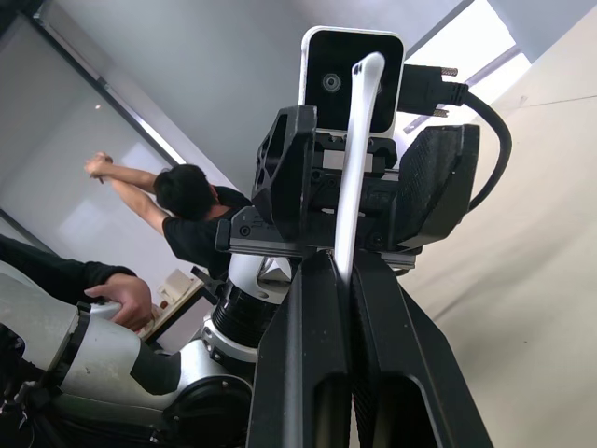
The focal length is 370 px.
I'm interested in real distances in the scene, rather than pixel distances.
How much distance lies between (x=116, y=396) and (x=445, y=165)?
0.26 meters

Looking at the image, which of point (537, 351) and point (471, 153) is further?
point (537, 351)

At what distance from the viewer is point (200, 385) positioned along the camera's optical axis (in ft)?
0.89

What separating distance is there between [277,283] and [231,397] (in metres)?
0.10

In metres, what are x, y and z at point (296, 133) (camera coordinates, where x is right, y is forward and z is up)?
(0.000, 0.090, 0.021)

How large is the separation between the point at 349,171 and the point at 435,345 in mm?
41

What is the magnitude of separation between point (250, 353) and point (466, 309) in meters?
0.17

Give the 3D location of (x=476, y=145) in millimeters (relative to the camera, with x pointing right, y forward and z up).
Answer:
(40, 82, 17)

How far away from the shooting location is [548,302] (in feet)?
0.77

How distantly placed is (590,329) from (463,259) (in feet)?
0.46

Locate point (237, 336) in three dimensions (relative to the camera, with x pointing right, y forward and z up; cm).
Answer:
(-4.6, 27.7, -8.8)

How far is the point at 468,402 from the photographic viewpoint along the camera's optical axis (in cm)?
5.7

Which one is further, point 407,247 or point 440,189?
point 407,247

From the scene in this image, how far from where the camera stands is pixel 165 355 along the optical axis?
0.30 meters

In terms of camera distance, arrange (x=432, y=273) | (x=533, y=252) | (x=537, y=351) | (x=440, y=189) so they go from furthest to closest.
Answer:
(x=432, y=273), (x=533, y=252), (x=537, y=351), (x=440, y=189)

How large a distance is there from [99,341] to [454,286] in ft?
0.94

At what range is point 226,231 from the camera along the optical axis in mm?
164

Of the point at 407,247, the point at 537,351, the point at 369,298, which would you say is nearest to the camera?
the point at 369,298

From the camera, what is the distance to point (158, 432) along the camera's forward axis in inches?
9.88

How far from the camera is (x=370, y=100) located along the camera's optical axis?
8.4 cm

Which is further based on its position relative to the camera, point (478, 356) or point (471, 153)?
point (478, 356)

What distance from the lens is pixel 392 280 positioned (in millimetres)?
73

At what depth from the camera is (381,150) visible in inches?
6.43
